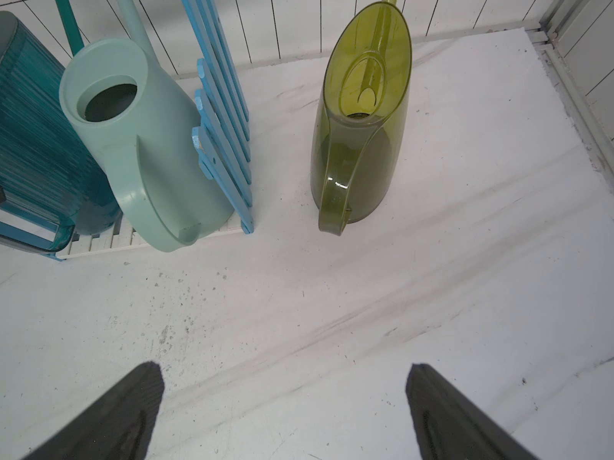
How far are the tips of the gripper jaws from the dark teal can at pixel <1, 136>? Reply in plain English. Answer: 33.8 cm away.
relative position of the smooth mint watering can at pixel <132, 114> wrt fingertips in gripper coords
Reply in plain English. Answer: Estimate: 12.5 cm to the left, 7.3 cm up and 15.8 cm forward.
